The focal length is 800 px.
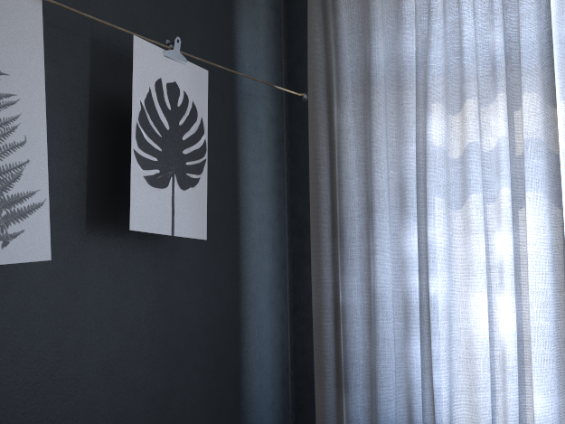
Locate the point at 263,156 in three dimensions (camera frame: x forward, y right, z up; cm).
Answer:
(324, -8, 22)

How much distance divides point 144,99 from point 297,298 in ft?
4.23

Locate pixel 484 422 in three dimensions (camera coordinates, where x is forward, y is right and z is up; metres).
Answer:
(2.82, 0.72, -0.75)

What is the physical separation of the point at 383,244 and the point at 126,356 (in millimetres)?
1109

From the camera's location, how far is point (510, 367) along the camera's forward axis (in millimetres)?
2808

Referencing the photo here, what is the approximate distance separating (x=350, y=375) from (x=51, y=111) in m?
1.55

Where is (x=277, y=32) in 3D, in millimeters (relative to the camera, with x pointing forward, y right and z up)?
(3420, -22, 761)

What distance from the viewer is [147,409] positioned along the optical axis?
2.47 metres

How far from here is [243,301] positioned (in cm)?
303

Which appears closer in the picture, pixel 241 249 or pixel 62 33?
pixel 62 33

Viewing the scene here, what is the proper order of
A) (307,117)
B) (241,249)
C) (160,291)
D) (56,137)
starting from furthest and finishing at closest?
(307,117), (241,249), (160,291), (56,137)

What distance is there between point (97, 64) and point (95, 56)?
2cm

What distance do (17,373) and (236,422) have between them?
43.5 inches

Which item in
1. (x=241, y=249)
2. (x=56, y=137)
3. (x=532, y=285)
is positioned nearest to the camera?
(x=56, y=137)

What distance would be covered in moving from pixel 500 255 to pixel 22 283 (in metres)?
1.64

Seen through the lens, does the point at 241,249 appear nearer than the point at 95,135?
No

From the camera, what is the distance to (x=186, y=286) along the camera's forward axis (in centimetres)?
270

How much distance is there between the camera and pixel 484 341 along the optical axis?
2.85 m

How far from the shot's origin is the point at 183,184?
2.52 meters

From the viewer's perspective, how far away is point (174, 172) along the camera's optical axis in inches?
97.6

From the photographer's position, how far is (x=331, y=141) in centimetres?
313

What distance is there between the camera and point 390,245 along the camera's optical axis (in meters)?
3.01

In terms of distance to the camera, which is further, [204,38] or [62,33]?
[204,38]
